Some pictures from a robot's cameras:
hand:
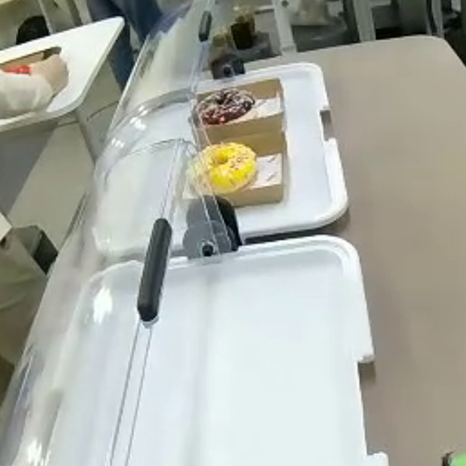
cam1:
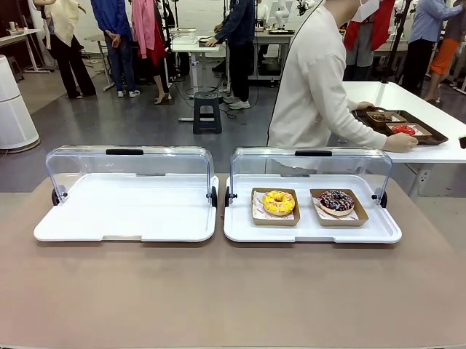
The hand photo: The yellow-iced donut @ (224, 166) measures 6.4 centimeters across.
